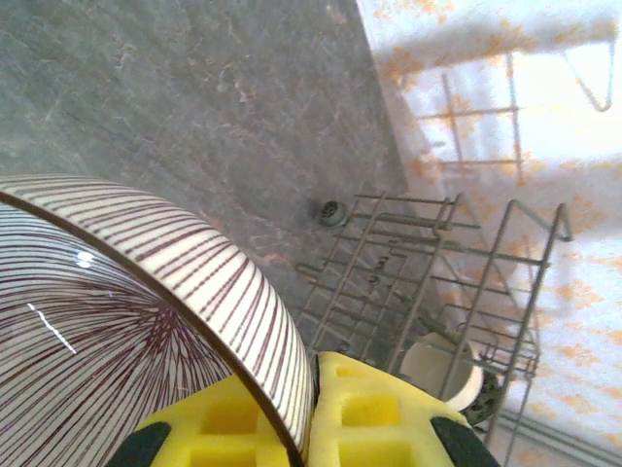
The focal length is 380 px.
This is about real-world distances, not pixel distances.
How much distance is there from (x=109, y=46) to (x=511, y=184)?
47.4 centimetres

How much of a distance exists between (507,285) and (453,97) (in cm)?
32.3

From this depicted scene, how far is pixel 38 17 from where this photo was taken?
0.808 feet

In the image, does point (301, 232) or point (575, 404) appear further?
point (575, 404)

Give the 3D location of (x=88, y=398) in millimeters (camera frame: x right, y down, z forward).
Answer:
(-71, 53, 123)

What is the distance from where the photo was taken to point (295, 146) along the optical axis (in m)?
0.419

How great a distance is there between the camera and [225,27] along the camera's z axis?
34.2 cm

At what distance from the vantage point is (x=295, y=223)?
17.08 inches

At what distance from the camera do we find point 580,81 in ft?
1.250

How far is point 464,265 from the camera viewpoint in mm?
643

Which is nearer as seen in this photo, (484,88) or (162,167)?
(162,167)

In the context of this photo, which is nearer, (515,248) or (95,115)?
(95,115)

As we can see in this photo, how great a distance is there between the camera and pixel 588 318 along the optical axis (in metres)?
0.559

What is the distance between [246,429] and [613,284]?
0.599 metres

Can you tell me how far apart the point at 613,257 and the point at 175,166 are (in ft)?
1.732

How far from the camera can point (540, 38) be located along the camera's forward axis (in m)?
0.378

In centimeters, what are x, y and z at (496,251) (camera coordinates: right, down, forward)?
(15.5, 1.4, 31.1)
